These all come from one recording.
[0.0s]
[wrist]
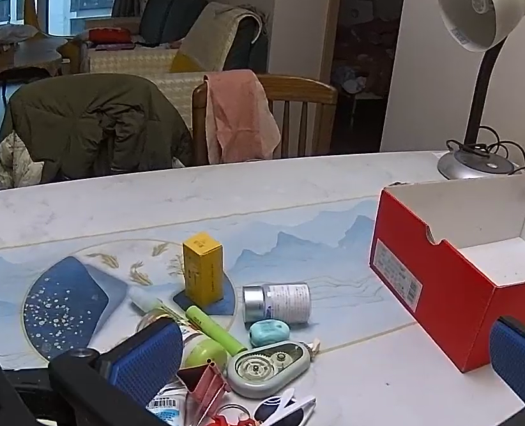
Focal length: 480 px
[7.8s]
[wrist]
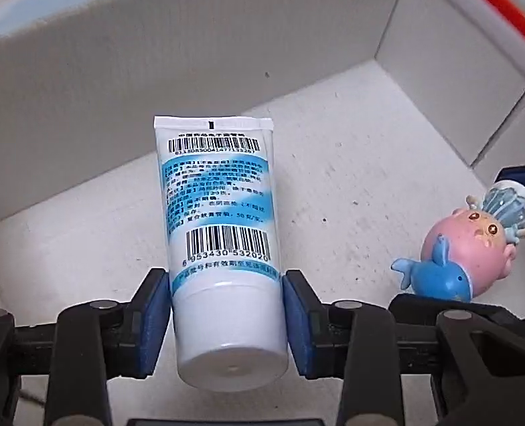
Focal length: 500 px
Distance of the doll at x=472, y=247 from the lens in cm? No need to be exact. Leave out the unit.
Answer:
17
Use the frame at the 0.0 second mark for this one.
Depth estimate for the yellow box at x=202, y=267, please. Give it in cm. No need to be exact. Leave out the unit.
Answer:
50
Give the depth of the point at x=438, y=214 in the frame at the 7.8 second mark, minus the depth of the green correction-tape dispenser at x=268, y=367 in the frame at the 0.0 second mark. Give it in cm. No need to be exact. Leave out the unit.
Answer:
-15
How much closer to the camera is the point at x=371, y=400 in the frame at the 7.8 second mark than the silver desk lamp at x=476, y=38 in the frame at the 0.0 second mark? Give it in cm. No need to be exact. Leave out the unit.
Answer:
63
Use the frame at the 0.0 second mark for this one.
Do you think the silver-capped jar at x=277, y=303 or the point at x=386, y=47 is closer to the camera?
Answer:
silver-capped jar at x=277, y=303
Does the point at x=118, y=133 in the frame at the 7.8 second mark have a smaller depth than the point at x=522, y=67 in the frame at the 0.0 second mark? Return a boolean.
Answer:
true
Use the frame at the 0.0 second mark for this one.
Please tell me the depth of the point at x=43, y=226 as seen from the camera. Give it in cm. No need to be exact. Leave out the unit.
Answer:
65
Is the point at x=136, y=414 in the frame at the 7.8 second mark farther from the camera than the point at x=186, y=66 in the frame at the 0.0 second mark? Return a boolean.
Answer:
false
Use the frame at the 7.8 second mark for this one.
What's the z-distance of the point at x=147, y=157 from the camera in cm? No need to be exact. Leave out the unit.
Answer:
27
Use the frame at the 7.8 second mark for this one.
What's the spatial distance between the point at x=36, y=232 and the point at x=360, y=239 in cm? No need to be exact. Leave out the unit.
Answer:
17
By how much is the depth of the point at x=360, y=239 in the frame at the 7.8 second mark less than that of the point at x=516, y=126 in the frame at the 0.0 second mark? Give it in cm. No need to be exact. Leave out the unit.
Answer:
77
